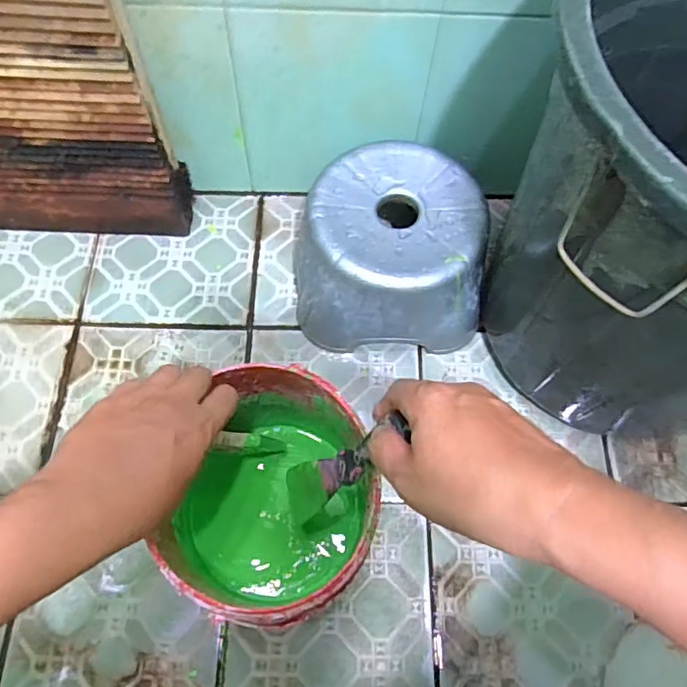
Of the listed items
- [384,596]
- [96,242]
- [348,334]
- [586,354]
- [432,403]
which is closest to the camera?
[432,403]

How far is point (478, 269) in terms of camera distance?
59.1 centimetres

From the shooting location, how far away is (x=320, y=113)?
0.63 metres

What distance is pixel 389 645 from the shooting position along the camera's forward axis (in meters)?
0.53

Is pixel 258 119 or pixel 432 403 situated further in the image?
pixel 258 119

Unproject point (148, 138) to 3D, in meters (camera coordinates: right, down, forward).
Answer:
(-0.198, -0.208, 0.565)

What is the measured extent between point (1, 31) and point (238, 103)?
0.23 m

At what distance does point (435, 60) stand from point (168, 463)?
18.86 inches

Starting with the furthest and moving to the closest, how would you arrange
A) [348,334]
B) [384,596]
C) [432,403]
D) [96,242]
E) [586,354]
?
[96,242] → [348,334] → [384,596] → [586,354] → [432,403]

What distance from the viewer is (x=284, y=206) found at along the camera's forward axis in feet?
2.45

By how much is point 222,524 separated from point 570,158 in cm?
44.3

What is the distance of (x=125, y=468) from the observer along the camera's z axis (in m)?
0.31

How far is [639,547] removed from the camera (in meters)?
0.21

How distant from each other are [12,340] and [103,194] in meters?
0.20

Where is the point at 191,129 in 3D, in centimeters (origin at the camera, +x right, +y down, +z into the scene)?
(-17.8, -25.2, 65.6)

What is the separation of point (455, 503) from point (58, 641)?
0.46 m

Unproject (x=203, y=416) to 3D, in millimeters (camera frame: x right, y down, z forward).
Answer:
(-90, 47, 360)

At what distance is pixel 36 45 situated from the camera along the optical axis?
475 mm

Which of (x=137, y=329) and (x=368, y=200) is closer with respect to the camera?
(x=368, y=200)

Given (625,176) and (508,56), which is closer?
(625,176)

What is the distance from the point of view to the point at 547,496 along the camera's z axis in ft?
0.76

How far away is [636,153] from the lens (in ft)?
0.97

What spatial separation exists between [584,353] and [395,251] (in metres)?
0.20
